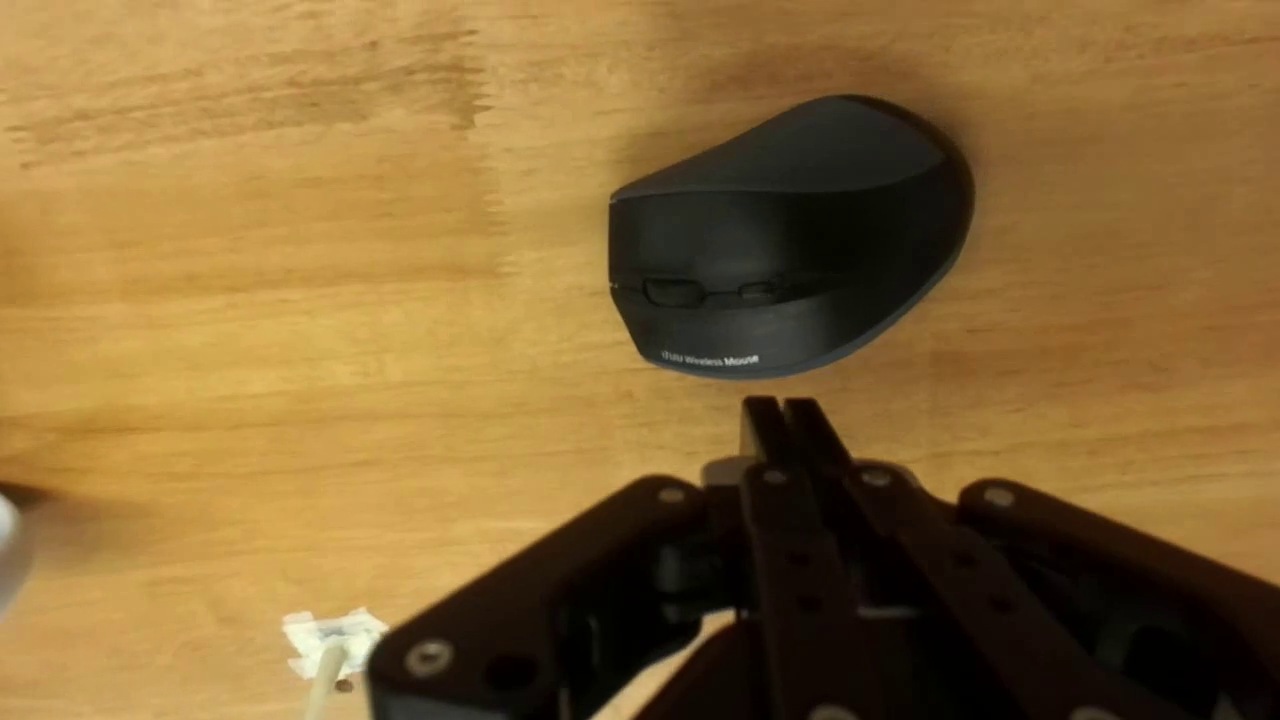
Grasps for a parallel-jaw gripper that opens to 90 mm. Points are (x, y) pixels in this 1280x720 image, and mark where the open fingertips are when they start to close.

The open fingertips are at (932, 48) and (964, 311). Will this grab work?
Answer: No

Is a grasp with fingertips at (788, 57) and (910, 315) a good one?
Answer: Yes

